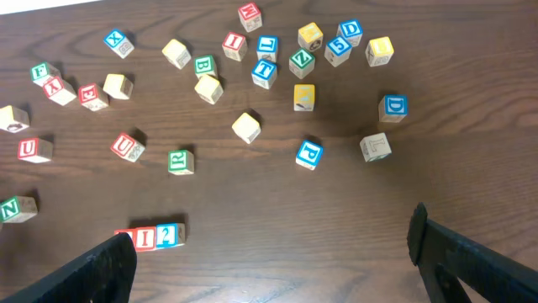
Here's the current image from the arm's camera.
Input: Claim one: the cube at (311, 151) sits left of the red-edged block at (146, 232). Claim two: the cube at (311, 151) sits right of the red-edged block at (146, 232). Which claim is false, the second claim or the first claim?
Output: the first claim
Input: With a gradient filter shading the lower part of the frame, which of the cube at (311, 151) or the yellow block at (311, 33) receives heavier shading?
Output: the cube
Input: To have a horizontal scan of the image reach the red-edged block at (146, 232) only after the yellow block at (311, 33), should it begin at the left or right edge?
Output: right
